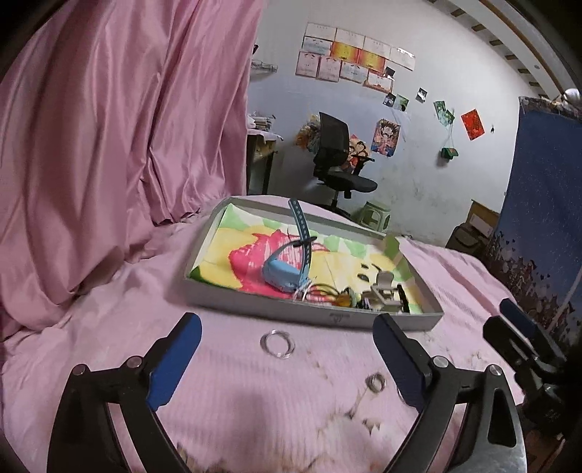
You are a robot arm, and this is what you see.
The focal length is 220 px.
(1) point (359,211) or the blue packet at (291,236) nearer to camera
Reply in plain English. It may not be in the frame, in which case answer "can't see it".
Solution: can't see it
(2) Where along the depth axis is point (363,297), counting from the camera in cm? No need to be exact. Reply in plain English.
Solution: Depth: 31cm.
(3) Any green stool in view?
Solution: Yes
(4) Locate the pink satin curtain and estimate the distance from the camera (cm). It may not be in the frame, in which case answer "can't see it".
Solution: (108,145), 28cm
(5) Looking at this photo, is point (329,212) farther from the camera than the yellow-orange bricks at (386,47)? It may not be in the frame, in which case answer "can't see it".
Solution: can't see it
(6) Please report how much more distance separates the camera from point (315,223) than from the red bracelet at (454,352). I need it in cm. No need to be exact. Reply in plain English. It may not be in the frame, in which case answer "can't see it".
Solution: can't see it
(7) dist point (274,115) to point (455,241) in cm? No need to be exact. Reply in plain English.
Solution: I'd say 210cm.
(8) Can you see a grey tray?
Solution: Yes
